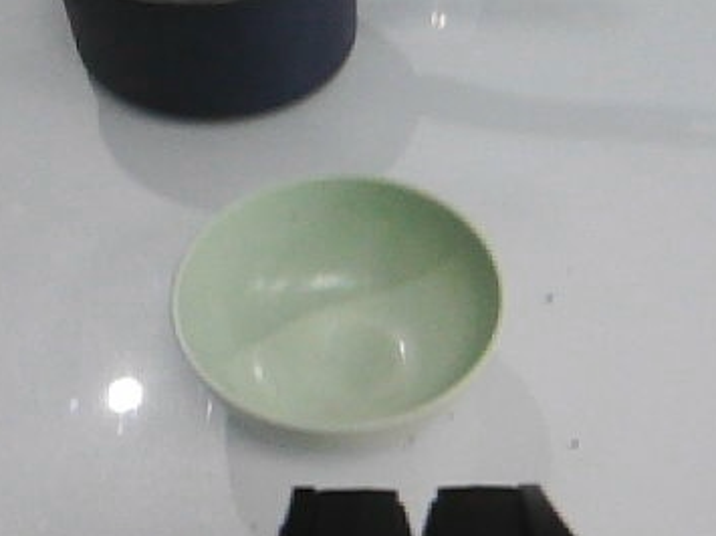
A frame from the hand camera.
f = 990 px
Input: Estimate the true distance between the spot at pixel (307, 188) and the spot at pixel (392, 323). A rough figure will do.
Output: 7 centimeters.
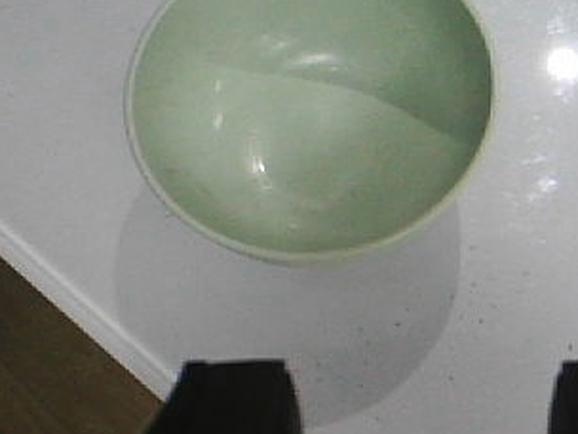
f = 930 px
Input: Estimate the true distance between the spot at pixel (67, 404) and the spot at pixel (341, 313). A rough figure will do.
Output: 90 centimeters.
